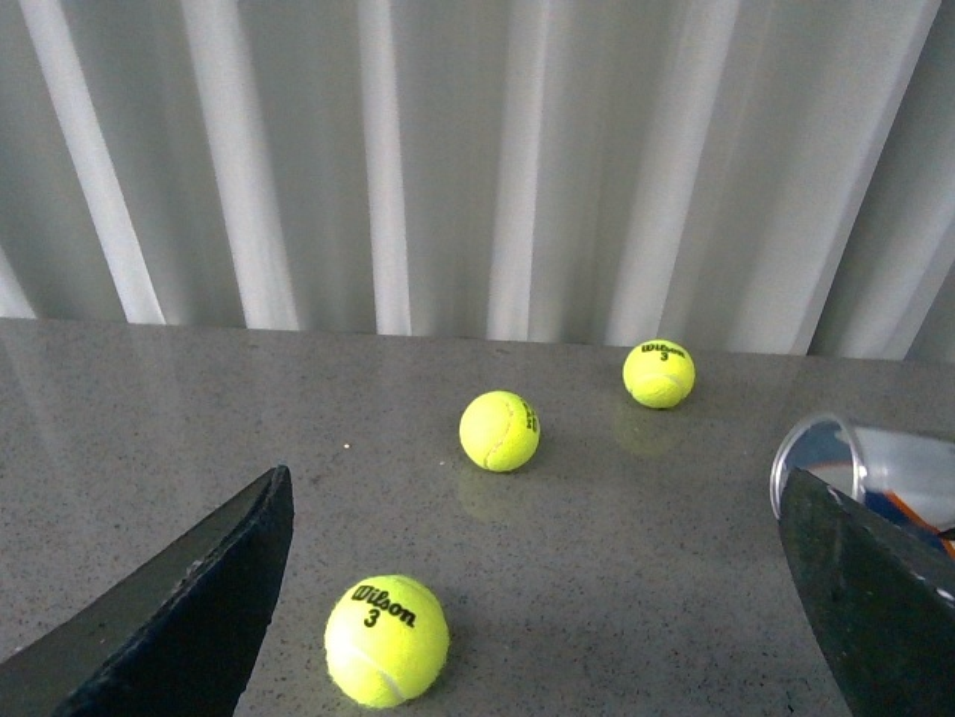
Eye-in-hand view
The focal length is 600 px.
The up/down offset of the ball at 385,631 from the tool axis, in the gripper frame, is 20.4 centimeters down.
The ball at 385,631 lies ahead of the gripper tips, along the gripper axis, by 12.2 centimeters.
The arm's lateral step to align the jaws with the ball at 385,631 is 5.6 centimeters left.
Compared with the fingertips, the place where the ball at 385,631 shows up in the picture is lower.
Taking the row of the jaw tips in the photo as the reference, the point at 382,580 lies below it.
